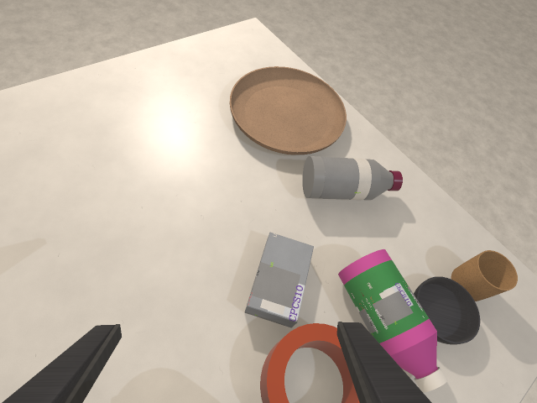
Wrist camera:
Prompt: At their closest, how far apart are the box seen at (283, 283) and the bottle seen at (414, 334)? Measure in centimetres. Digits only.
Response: 3.7

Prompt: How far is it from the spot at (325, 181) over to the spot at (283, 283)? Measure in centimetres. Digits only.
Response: 14.9

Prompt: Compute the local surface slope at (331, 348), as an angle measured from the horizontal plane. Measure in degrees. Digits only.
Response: 89

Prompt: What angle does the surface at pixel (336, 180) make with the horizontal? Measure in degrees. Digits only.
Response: 40

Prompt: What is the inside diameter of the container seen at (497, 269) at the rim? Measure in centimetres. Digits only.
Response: 4.9

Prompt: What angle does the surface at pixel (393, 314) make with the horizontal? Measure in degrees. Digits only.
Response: 29

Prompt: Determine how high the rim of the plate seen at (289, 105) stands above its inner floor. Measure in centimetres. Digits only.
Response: 2.2

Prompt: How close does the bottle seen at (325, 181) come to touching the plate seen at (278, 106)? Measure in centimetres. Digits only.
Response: 2.1

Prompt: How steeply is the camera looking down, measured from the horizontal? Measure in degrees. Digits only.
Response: 58

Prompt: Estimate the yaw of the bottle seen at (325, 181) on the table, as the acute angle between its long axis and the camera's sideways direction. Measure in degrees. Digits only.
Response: 3

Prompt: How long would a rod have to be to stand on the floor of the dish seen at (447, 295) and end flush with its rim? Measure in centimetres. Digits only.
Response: 1.8

